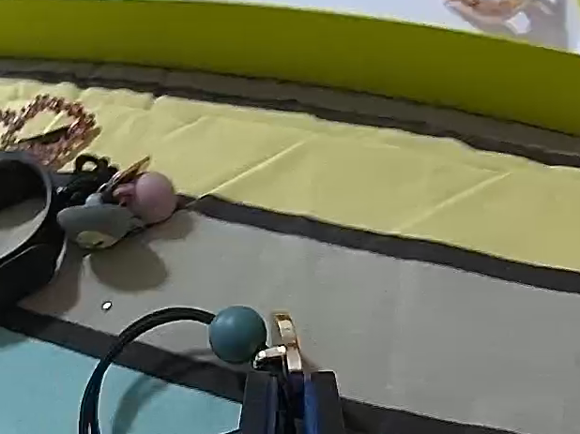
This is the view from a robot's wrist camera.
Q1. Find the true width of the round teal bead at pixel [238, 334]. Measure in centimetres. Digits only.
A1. 1.3

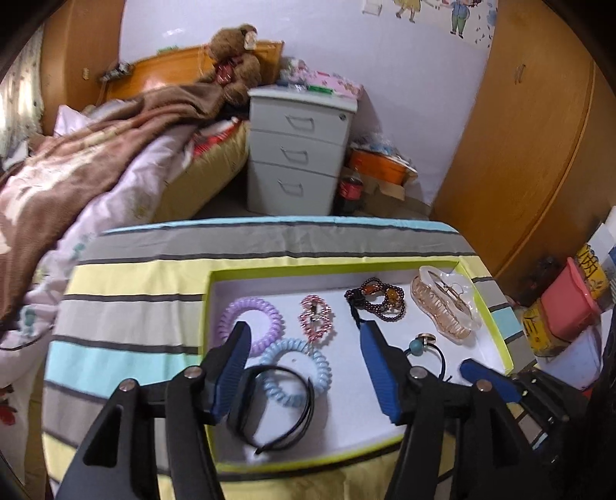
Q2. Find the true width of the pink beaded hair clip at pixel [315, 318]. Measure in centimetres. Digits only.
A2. 2.8

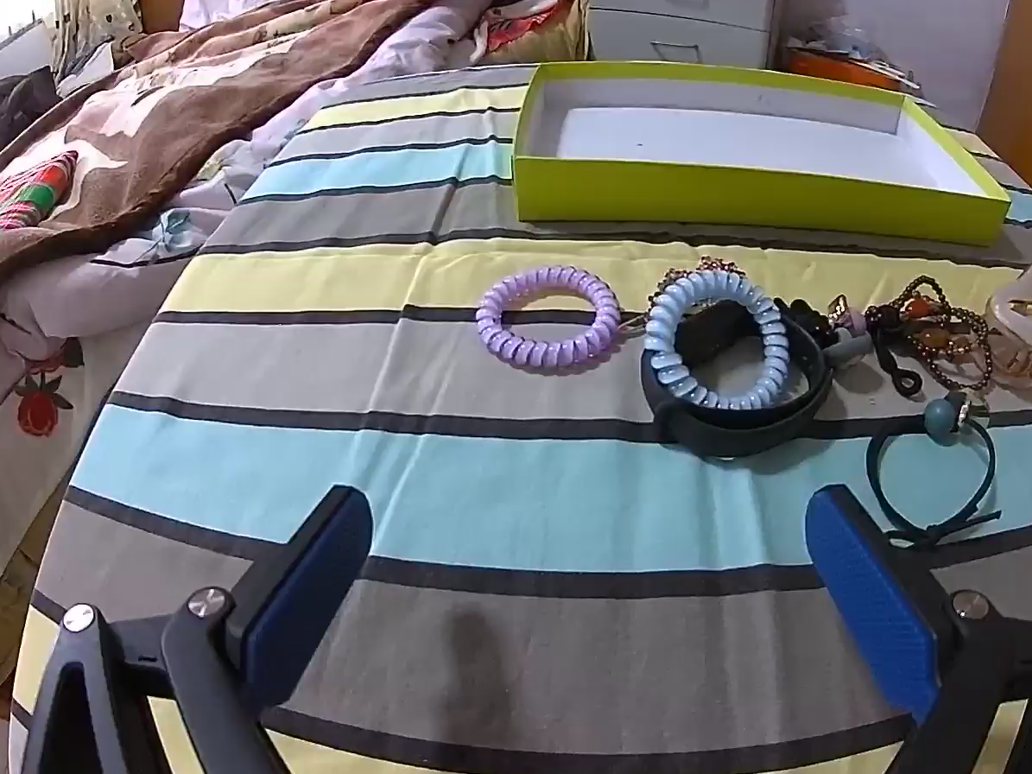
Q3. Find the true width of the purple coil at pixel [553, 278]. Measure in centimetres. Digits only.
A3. 5.3

